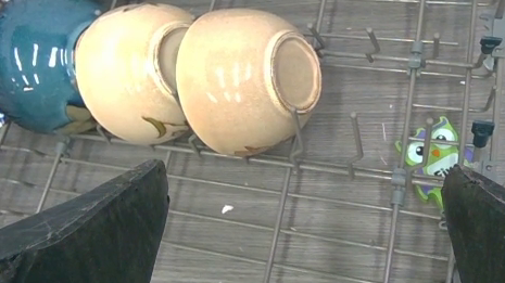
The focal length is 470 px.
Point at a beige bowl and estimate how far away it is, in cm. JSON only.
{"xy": [247, 64], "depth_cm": 31.2}
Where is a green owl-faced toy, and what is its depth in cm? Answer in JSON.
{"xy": [445, 153], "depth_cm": 37.7}
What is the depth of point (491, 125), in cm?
27.6
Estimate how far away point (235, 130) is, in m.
0.325
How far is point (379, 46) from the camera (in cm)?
44.3
